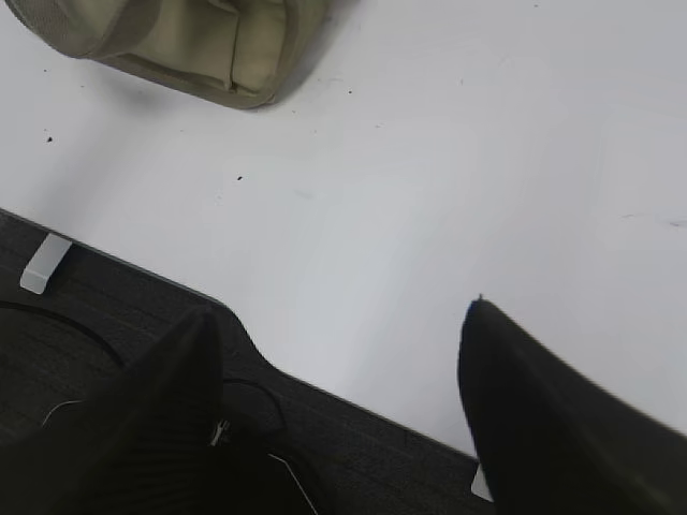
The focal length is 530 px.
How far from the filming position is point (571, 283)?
323 millimetres

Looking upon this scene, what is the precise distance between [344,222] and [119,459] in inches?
10.84

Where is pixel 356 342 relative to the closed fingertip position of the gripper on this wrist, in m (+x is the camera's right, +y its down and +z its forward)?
(0.008, 0.036, 0.189)

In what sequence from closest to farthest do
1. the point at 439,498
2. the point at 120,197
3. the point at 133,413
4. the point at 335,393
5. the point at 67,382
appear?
the point at 133,413
the point at 335,393
the point at 120,197
the point at 439,498
the point at 67,382

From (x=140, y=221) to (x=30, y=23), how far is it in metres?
0.135

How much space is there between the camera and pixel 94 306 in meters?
1.103

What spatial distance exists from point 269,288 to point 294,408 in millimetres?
719

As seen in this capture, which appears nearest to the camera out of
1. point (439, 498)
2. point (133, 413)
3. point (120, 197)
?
point (133, 413)

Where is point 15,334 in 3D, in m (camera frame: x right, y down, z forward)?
(-0.680, 0.198, 1.094)

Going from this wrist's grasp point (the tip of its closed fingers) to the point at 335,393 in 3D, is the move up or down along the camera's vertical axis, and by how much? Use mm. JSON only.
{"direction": "down", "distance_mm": 63}

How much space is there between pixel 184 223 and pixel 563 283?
241 millimetres

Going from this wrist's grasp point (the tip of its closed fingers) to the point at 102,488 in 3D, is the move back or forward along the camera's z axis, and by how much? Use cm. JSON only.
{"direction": "back", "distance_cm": 5.6}

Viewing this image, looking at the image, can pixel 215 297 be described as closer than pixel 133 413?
No

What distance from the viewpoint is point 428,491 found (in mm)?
924

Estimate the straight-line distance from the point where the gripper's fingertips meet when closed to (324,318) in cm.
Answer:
19.7

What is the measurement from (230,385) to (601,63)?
33.24 inches

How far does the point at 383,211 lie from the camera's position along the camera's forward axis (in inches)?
13.53

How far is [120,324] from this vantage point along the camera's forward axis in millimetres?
1086

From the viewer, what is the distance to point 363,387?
30.0cm

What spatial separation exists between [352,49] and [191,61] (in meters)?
0.118

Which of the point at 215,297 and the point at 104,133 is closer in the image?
the point at 215,297

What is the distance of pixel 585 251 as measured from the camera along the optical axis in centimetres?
33.1

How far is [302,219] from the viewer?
34.2 cm

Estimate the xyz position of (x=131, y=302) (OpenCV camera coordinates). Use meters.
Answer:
(-0.446, 0.134, 1.102)

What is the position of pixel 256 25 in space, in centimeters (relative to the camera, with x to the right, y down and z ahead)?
(-5.9, -14.1, 35.0)

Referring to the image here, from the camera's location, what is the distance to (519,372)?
0.088m

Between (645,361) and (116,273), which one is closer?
(645,361)
